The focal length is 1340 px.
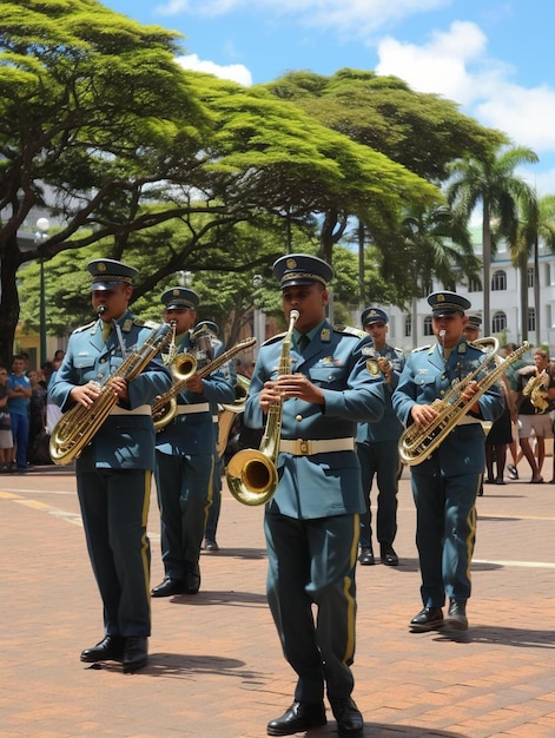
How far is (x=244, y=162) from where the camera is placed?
1262 inches

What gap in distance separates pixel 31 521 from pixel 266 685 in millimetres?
8330

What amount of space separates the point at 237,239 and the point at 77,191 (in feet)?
16.7

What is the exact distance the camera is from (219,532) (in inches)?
533

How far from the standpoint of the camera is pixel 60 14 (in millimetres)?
28328

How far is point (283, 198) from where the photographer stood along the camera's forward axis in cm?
3481

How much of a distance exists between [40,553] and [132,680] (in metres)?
5.18

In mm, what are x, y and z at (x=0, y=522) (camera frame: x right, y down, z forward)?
(-2969, 1649, 14359)

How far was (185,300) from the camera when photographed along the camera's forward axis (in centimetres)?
996

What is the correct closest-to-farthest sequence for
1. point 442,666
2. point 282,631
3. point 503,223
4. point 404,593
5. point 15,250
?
1. point 282,631
2. point 442,666
3. point 404,593
4. point 15,250
5. point 503,223

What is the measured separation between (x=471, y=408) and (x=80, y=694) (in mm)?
3068

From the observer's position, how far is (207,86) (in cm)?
3366

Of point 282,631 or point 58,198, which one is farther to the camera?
point 58,198

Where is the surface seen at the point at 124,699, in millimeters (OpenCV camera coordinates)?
(-729, 1573, 6375)

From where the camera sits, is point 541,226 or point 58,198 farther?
point 541,226

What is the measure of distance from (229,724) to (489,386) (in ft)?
10.2

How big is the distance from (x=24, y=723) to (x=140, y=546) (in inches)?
57.5

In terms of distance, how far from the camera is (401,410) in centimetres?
835

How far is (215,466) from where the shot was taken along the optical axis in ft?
35.0

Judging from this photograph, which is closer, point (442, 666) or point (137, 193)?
point (442, 666)

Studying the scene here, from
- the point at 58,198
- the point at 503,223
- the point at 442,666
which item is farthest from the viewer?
the point at 503,223

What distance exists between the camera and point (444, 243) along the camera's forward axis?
244ft

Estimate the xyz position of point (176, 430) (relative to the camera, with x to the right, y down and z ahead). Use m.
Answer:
(-0.75, 0.46, 9.94)
